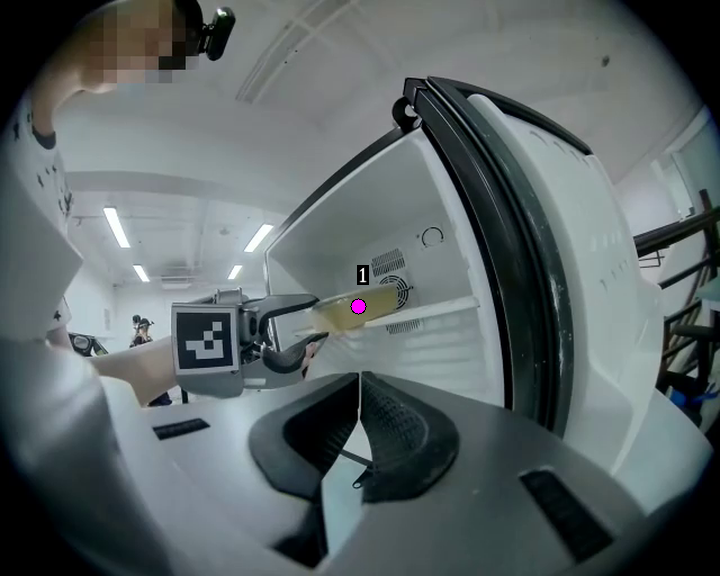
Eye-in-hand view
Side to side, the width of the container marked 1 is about 5 centimetres.
